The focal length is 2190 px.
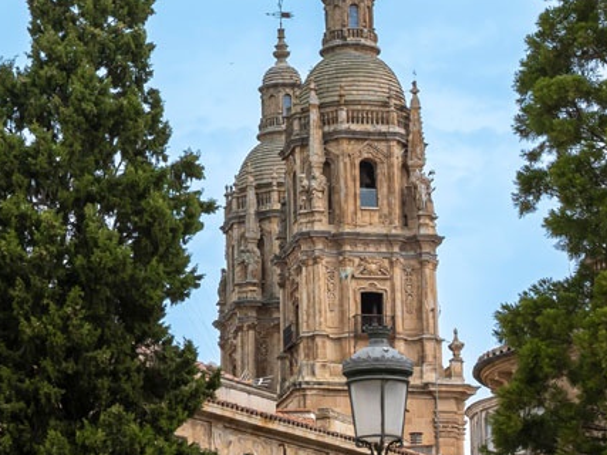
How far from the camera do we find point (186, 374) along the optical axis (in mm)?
30802

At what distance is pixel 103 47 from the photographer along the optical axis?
32.5 metres

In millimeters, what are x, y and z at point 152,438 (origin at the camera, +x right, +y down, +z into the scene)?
(-2027, 2846, 29421)

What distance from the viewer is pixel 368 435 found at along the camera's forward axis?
56.6 ft

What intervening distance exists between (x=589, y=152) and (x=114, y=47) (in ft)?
26.7

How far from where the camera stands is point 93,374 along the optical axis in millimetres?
29782

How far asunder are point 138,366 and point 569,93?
7087mm

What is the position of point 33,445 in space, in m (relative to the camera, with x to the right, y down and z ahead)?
(-3.65, 2.96, 29.46)

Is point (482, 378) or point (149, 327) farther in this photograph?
point (482, 378)

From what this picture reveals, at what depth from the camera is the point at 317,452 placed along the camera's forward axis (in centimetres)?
5051

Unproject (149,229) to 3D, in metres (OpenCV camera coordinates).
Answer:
(-2.19, 0.03, 31.28)

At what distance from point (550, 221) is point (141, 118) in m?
7.21

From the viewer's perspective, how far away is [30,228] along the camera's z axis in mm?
30553

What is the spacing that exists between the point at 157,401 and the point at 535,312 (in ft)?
19.7

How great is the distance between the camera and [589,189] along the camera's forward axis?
27.5 metres

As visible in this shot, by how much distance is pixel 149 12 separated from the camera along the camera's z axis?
33441 millimetres

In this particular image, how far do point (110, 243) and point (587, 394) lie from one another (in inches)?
290

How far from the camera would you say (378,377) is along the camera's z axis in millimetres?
17389

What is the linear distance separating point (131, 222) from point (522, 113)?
19.9ft
